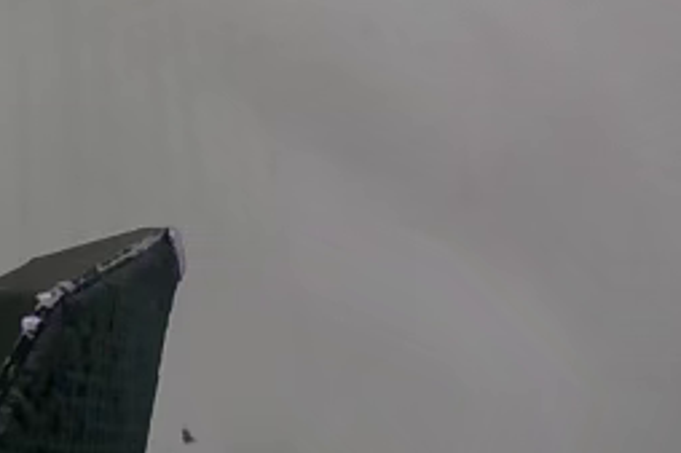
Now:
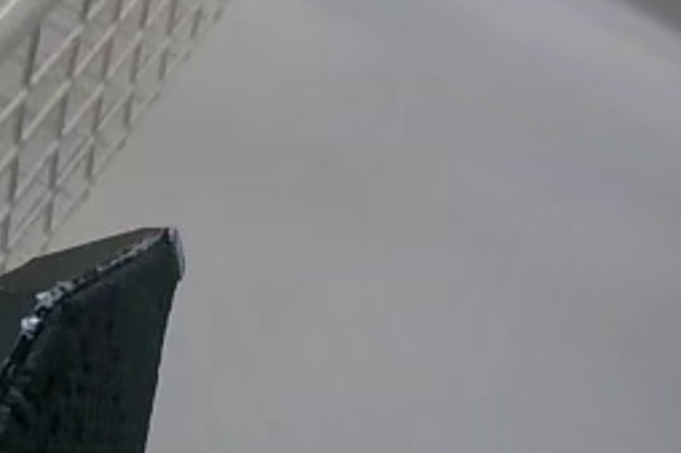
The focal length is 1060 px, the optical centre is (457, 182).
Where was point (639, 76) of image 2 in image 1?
out of view
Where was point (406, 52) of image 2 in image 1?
out of view
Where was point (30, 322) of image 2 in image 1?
on the gripper
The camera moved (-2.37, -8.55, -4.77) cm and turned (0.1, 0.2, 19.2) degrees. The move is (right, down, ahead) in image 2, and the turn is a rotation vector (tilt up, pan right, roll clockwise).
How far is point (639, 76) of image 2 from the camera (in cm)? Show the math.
Match in image 1: out of view, so can't triangulate
Depth by eye ~ 31.0 cm
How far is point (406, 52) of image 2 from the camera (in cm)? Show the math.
Match in image 1: out of view, so can't triangulate
Depth by eye ~ 27.8 cm
